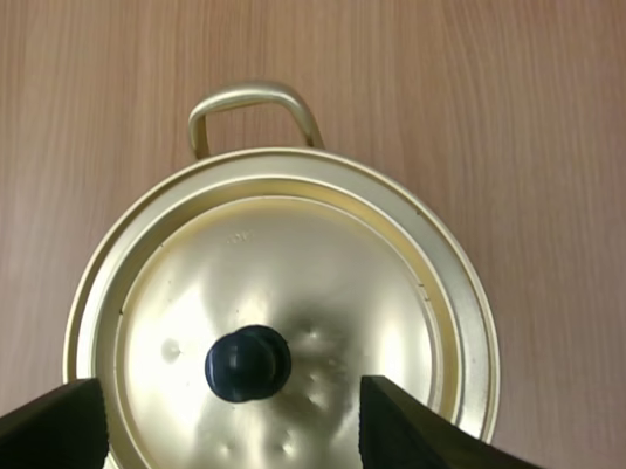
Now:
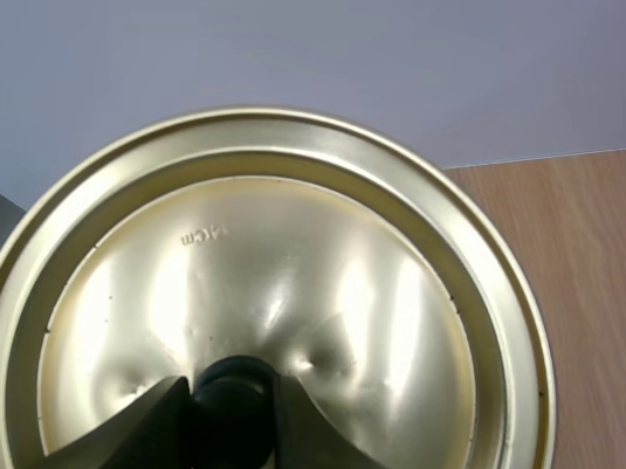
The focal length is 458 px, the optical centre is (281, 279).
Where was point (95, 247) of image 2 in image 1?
moved
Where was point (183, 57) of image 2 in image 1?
out of view
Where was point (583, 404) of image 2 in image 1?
[621, 262]
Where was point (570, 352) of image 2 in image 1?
[612, 191]
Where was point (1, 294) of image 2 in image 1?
moved
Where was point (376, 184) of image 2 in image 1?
moved
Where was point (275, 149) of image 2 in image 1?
moved
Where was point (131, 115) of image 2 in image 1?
out of view
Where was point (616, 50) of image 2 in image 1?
out of view
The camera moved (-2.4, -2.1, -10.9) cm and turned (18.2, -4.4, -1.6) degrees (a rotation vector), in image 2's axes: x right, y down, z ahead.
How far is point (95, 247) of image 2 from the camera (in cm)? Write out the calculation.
Match in image 1: it moved, so can't triangulate
Depth ~ 15.5 cm
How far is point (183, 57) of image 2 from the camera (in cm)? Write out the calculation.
Match in image 1: out of view, so can't triangulate
Depth ~ 30.5 cm
